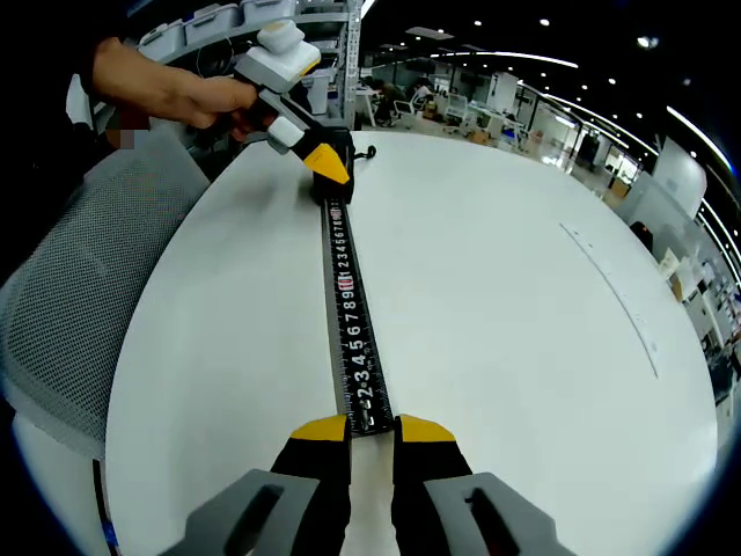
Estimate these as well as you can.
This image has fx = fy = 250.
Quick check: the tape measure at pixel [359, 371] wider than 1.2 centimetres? yes
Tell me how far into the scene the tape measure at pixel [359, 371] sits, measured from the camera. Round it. 13 centimetres
